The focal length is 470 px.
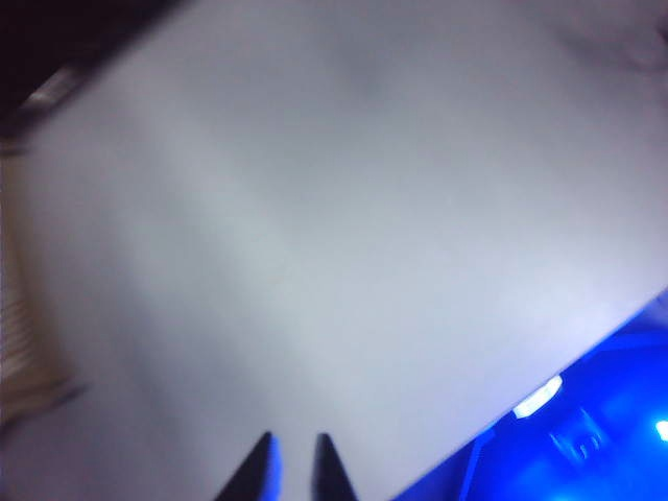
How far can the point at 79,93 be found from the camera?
0.353 meters

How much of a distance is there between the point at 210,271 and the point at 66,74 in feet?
0.576

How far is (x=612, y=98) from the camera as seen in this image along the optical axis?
0.947 ft

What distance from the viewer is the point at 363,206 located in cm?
30.7

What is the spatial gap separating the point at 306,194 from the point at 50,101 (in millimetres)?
206

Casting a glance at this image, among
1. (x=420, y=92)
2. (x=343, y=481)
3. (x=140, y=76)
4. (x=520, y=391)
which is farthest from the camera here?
(x=140, y=76)

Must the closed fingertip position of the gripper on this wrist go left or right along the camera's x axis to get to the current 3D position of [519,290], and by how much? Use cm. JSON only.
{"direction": "right", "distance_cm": 11.5}

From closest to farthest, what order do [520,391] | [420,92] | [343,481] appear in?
[343,481] < [520,391] < [420,92]

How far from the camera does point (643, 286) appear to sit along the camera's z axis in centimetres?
27.3

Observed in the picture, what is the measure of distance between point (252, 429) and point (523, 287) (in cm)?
19.0

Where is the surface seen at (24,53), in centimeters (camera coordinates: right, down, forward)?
(-21.6, -13.5, 32.1)

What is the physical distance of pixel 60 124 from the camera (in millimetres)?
353

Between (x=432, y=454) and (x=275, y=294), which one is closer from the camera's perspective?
(x=432, y=454)

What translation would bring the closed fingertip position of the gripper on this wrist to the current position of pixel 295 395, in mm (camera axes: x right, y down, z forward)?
(-20, 53, 205)

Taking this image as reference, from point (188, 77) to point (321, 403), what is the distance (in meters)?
0.243

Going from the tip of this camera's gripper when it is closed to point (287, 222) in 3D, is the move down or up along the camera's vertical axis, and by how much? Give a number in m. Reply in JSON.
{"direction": "up", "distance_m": 0.057}

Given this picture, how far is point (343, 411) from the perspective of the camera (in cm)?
29.3

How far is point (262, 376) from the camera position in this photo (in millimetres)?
305

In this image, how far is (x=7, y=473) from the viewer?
327 millimetres

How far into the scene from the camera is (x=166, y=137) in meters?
0.337

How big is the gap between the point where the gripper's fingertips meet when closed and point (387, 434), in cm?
20.9

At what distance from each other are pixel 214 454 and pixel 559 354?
221mm

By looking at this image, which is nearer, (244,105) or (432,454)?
(432,454)

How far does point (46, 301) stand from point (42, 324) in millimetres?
17

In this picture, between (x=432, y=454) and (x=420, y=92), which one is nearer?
(x=432, y=454)

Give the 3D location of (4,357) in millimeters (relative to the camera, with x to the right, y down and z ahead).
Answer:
(-211, 66, 296)

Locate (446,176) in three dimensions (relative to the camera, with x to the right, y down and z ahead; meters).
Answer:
(0.066, -0.048, 0.301)
